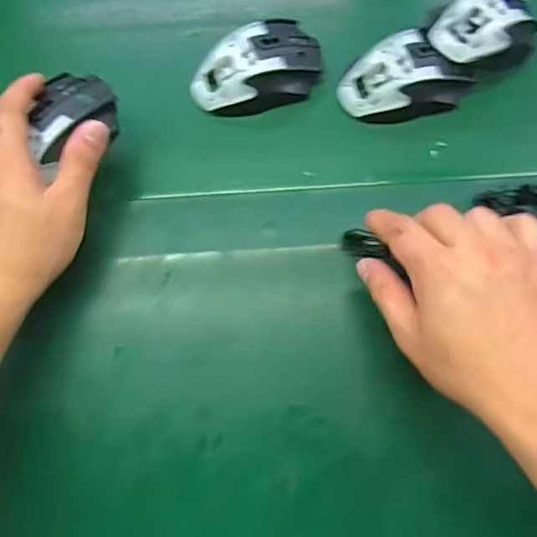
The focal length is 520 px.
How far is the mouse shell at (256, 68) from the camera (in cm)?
45.7
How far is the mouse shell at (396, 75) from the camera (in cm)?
45.0
